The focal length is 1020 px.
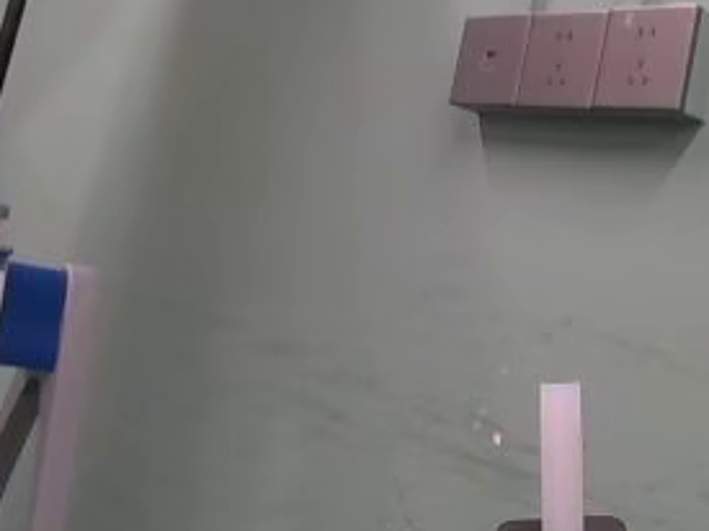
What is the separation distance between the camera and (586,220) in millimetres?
850

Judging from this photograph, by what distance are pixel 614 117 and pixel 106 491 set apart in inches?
34.44

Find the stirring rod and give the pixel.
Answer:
(560, 516)

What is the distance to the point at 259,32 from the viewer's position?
130.1 cm

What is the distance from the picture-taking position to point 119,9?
1619 mm

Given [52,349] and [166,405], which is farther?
[166,405]

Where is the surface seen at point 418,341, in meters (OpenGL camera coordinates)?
(0.064, -0.072, -0.983)

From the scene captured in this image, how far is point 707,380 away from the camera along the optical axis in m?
0.739

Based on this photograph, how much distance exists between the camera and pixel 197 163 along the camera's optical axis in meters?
1.356

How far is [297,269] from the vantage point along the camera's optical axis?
1.153 metres

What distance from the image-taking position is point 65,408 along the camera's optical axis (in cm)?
72.1

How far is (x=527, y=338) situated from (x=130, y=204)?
769 mm

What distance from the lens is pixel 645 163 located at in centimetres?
81.1

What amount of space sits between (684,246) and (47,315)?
1.528 feet

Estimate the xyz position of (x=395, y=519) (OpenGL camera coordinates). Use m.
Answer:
(0.041, -0.235, -0.970)

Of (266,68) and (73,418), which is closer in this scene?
(73,418)

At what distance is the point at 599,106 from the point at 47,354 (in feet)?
1.493

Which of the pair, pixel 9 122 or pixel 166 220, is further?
pixel 9 122
